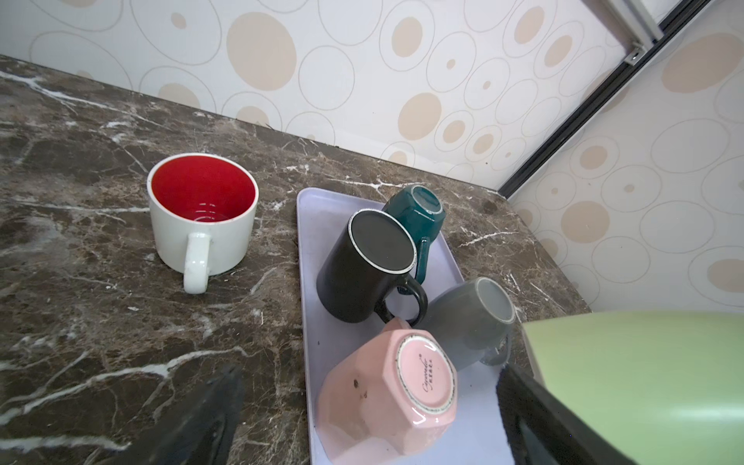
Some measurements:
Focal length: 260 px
If the green mug at (414, 205) rolls and bumps the white mug at (202, 191), does the white mug at (202, 191) get pushed left or right as the camera sees it?
Left
If you listed the objects in the order a Hebrew reader scans a line, which comes first, the grey mug at (471, 315) or the white mug at (202, 191)?
The grey mug
Viewing this photo on a small screen that starts at the top and scrolls down, which of the grey mug at (471, 315) or the white mug at (202, 191) comes into view last?
The grey mug
If the pink mug at (388, 393) and the green mug at (414, 205) were towed in a line straight toward the camera, would the pink mug at (388, 393) be in front?
Yes
